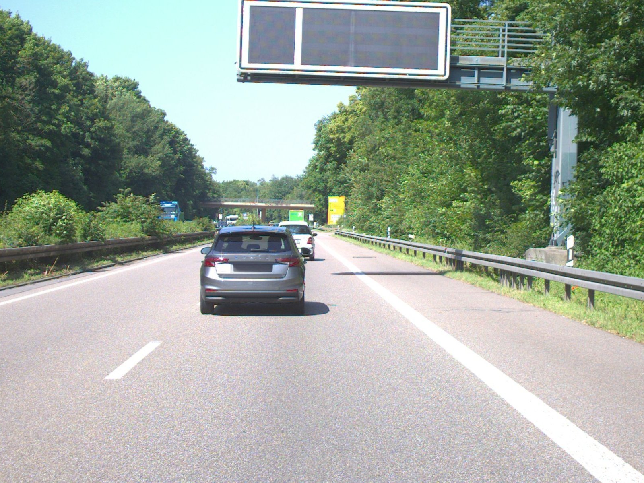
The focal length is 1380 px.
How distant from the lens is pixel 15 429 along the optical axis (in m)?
9.97

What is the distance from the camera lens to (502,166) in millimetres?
53743

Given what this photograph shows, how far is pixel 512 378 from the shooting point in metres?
13.3

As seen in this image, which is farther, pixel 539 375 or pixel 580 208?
pixel 580 208

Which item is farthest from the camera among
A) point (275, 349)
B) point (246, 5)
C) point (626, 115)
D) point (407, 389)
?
point (246, 5)

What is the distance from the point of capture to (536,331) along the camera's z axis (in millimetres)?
19246

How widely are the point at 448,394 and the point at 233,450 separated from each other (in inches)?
139

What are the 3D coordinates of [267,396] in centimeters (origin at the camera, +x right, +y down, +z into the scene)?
(-47, 133, 1189)

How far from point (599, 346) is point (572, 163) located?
20.5 metres

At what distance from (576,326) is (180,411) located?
10.5 metres

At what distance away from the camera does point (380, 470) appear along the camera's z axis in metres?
8.44

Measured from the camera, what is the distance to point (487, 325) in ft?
66.1

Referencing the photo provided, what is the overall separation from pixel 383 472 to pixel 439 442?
1.27 metres

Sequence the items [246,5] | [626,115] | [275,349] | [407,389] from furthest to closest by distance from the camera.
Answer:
[246,5] → [626,115] → [275,349] → [407,389]

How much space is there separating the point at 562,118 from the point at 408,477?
101 feet

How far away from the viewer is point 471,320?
69.9 ft

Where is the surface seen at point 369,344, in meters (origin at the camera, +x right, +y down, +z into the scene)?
(0.58, 1.26, 16.95)

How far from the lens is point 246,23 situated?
3619cm

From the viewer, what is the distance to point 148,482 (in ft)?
26.3

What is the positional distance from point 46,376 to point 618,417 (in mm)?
5579

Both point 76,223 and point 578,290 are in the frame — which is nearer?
point 578,290

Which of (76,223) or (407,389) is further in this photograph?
(76,223)

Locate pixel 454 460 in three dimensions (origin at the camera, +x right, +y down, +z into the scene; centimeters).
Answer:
(85, 139, 885)
